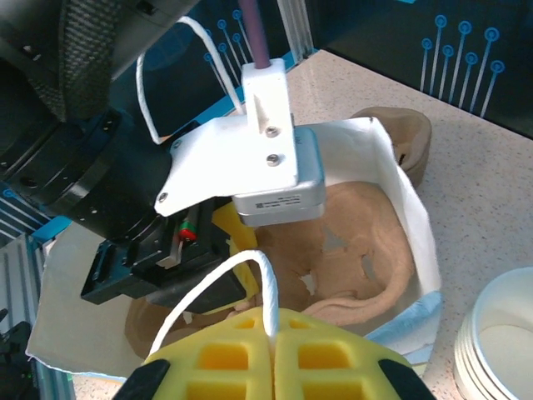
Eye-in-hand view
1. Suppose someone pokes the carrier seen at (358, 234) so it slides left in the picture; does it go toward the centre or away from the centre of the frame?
toward the centre
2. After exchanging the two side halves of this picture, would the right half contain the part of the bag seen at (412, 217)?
no
